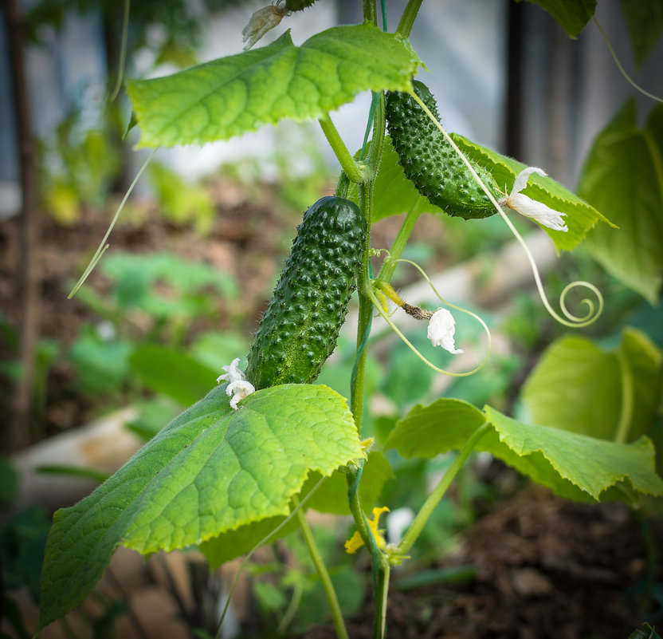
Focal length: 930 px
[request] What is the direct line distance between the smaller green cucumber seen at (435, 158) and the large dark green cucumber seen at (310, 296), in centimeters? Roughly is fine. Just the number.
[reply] 8
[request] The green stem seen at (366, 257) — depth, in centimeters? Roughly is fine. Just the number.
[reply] 44
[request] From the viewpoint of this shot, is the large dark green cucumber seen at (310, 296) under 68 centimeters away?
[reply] Yes
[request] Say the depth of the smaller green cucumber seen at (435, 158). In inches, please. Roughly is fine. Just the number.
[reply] 16
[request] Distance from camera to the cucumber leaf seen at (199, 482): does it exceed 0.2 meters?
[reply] Yes
